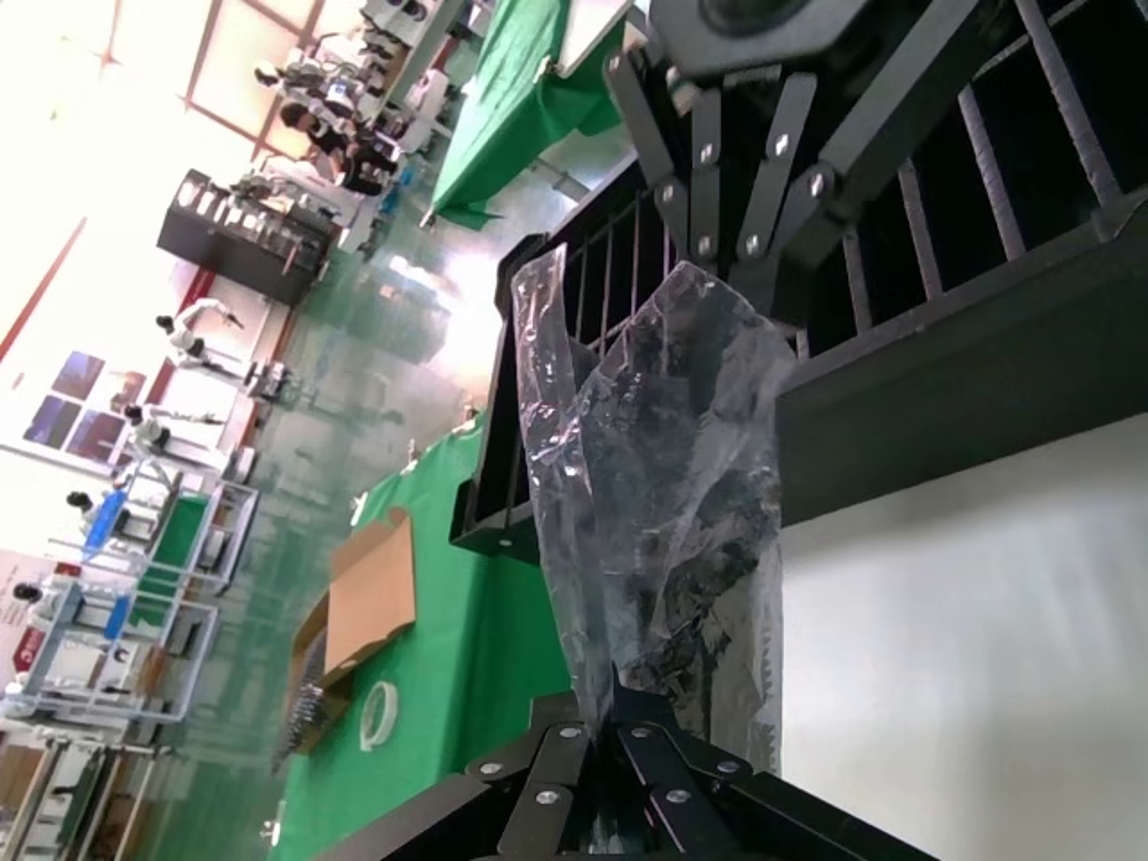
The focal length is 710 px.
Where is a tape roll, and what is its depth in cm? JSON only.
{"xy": [377, 727], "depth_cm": 101.0}
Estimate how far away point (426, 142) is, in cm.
589.6
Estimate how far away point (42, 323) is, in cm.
684.8
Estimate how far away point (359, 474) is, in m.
4.264
